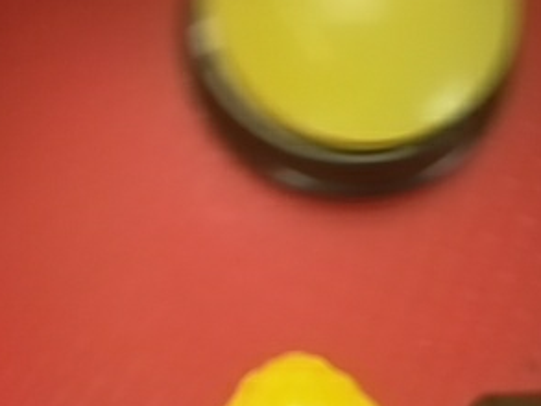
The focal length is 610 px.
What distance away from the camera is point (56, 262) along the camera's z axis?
0.169m

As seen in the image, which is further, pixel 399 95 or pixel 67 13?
pixel 67 13

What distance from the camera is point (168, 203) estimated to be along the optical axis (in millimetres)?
170

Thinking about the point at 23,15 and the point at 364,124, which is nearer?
the point at 364,124

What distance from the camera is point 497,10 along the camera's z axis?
141mm

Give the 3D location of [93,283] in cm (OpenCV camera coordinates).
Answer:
(-4.9, 2.2, 16.8)

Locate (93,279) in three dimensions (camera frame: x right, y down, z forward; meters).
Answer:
(-0.049, 0.021, 0.168)

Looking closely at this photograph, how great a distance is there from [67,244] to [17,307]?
0.022 metres

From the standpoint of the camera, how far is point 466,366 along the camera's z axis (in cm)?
16.3

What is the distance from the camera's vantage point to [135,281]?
0.167 metres

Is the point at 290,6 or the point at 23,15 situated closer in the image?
the point at 290,6

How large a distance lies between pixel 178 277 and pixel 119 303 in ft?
0.058

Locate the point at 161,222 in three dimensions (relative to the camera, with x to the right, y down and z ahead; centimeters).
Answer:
(-3.0, 0.5, 17.0)

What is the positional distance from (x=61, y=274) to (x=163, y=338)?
3.3 cm

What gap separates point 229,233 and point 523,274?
3.25 inches

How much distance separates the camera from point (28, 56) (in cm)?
17.7

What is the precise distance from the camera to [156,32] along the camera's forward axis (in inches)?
6.99

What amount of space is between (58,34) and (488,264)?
13.8 cm

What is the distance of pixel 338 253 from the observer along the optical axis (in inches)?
6.61

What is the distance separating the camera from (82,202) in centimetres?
17.1

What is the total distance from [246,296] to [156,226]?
32 mm
